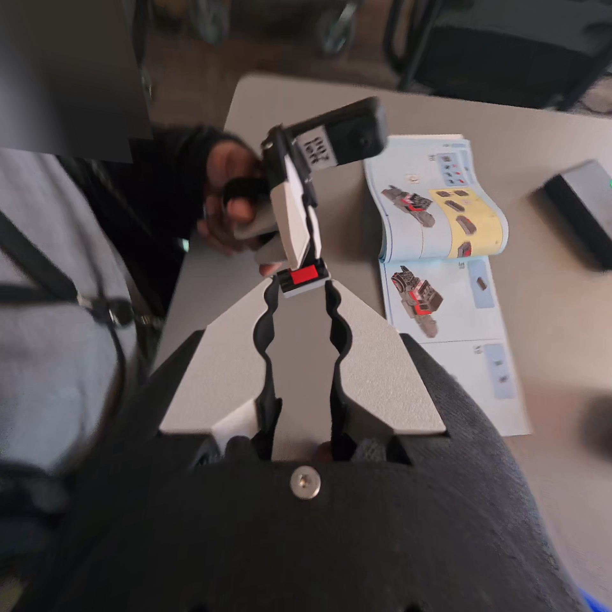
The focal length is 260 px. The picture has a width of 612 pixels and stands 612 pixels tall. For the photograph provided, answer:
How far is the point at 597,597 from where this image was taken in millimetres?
220

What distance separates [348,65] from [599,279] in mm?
1737

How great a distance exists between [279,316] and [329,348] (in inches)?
2.58

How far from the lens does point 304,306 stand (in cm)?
28.9

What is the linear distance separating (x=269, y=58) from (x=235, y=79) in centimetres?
24.0

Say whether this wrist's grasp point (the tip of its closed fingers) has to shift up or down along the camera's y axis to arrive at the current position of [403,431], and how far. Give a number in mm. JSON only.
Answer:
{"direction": "down", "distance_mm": 46}

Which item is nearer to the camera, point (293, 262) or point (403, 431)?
point (403, 431)

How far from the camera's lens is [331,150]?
25.1 centimetres

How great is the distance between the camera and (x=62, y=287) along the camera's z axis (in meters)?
0.21

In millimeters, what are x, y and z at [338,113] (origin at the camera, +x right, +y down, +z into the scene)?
(29, -170, 227)

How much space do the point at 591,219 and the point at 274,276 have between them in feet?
1.23

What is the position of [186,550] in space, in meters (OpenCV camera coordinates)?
(-0.019, 0.040, 0.042)

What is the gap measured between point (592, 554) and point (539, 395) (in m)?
0.14

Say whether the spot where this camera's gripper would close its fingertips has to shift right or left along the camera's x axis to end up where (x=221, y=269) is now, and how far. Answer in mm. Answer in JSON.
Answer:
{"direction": "left", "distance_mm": 98}

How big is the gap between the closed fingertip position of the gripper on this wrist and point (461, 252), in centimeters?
21.1

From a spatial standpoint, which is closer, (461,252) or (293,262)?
(293,262)

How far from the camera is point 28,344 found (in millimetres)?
190

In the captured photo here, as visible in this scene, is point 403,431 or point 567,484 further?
point 567,484

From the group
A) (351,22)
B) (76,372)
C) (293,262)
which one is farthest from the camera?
(351,22)

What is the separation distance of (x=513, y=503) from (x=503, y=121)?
1.541 ft

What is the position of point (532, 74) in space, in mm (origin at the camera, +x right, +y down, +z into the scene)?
(618, -632, 702)

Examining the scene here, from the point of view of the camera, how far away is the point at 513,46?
659 mm

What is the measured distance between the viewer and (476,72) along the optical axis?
728mm

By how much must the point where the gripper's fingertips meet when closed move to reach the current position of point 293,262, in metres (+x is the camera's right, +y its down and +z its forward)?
(-0.006, -0.013, 0.013)

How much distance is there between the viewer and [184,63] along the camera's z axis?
1439mm

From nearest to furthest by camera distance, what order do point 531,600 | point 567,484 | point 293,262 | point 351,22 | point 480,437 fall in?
point 531,600
point 480,437
point 293,262
point 567,484
point 351,22

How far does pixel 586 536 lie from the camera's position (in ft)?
0.76
